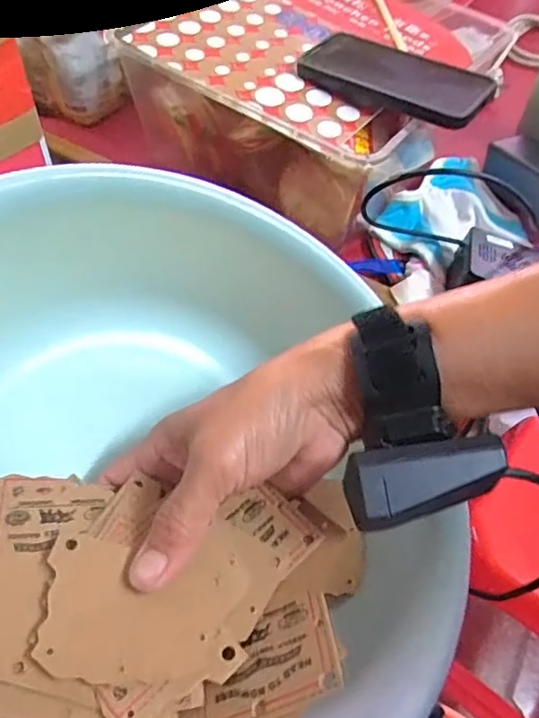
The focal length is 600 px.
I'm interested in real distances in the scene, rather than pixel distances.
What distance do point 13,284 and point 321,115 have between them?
33.3 centimetres

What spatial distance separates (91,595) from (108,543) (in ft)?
0.078

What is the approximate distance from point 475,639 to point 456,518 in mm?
864

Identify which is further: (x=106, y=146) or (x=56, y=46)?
(x=106, y=146)

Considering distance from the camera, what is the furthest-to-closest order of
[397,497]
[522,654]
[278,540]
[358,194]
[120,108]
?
1. [522,654]
2. [120,108]
3. [358,194]
4. [278,540]
5. [397,497]

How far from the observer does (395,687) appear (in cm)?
26.5

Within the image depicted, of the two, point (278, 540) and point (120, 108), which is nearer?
point (278, 540)

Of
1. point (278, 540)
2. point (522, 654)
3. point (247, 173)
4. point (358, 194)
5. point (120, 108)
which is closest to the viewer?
point (278, 540)

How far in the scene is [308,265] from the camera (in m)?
0.354

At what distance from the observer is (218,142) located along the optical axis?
23.46 inches

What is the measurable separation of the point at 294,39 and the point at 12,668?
0.571 metres

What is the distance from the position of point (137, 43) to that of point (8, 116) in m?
0.151

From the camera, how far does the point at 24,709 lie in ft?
0.786

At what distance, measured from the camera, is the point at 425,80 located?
51.9 cm

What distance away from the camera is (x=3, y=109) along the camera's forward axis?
0.465 metres

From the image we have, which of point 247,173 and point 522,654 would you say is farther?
point 522,654

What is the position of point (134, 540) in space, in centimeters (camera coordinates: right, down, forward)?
(-6.2, 8.4, 27.4)

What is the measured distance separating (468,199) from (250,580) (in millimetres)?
528

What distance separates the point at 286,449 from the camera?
0.863 feet

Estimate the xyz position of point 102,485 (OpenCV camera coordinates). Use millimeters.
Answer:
(-83, 63, 298)

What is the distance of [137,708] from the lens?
0.239 meters

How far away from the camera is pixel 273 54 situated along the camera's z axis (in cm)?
56.8

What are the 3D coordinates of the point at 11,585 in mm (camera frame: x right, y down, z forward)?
(-114, 100, 263)
